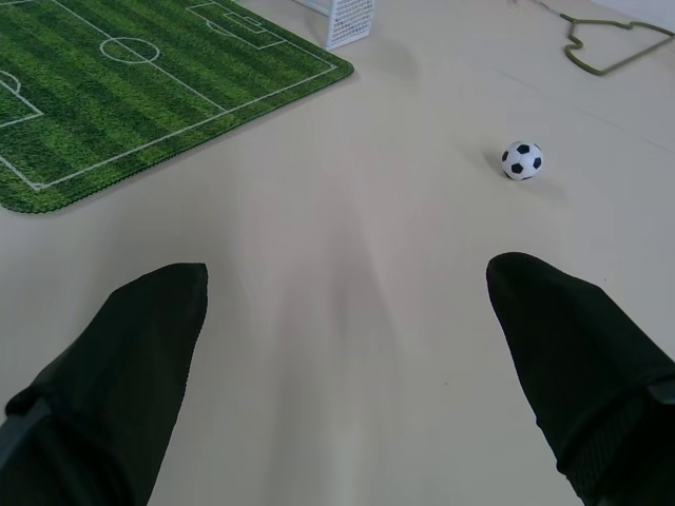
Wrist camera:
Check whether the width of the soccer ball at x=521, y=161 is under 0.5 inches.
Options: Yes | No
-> No
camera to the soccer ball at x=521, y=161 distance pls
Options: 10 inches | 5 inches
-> 10 inches
